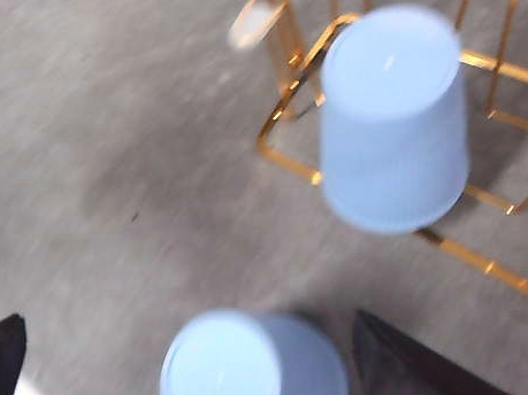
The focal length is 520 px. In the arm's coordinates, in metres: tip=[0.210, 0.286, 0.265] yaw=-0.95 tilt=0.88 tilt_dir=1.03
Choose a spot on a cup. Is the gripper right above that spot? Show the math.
Cup: pixel (392, 129)
Spot straight below the gripper: (342, 392)
Offset right in the picture ≈ 0.050 m
Offset up in the picture ≈ 0.099 m
Picture right, in the arm's axes = (cos(yaw), sin(yaw)) = (cos(-0.95), sin(-0.95)) = (0.582, -0.813)
Picture up, in the arm's axes = (-sin(yaw), cos(yaw)) = (0.813, 0.582)
Move = offset right · picture right + offset up · picture up = 0.050 · (0.582, -0.813) + 0.099 · (0.813, 0.582) = (0.110, 0.017) m
Goal = tip + move = (0.210, 0.286) + (0.110, 0.017) = (0.320, 0.303) m
Length of the move = √(0.110² + 0.017²) = 0.111 m
Lined up (within 0.02 m)? 0.111 ≥ 0.02, so no
